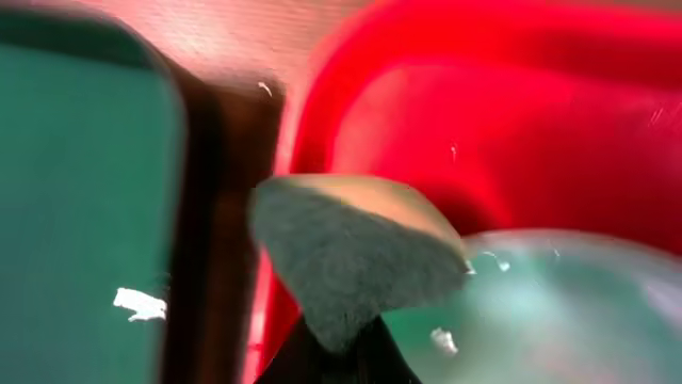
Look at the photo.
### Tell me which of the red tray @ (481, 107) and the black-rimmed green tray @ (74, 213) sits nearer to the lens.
red tray

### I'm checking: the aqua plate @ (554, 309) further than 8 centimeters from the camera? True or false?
True

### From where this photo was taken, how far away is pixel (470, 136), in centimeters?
12.2

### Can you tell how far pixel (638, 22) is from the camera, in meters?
0.098

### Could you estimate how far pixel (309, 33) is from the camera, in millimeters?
126

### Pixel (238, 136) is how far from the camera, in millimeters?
133

